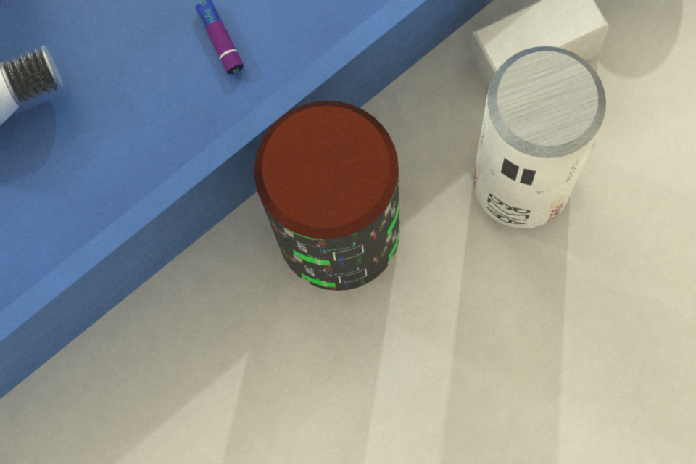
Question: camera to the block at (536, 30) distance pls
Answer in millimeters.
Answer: 687

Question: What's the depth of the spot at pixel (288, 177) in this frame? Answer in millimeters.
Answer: 589

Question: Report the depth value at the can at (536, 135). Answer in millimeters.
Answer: 577

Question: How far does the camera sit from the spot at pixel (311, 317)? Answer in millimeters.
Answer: 697

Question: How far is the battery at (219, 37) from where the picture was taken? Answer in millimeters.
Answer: 725

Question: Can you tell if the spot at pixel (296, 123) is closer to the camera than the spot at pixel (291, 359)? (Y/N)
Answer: Y

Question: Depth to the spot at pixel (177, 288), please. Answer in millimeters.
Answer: 704

